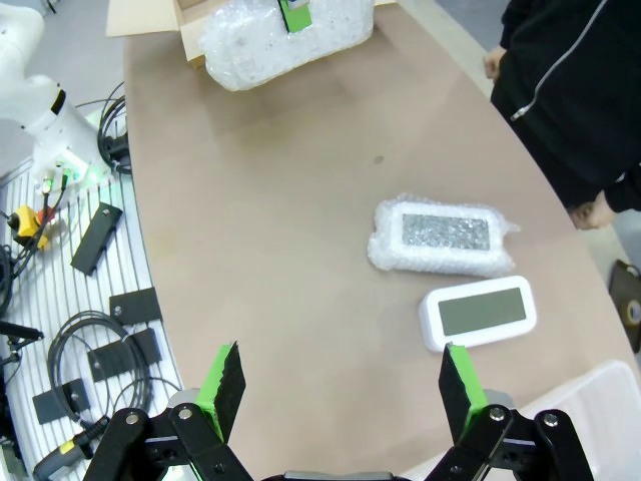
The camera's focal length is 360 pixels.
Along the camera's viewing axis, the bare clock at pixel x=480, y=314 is 38.4 cm out.
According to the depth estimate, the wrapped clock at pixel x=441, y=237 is 41.1 cm from the camera.
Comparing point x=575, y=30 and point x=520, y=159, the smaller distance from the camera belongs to point x=575, y=30.
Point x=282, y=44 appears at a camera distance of 28.4 cm.
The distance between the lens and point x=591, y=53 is 35.7 cm.
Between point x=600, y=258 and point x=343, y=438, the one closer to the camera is point x=343, y=438.
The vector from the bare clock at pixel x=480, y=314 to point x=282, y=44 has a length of 34.8 cm.
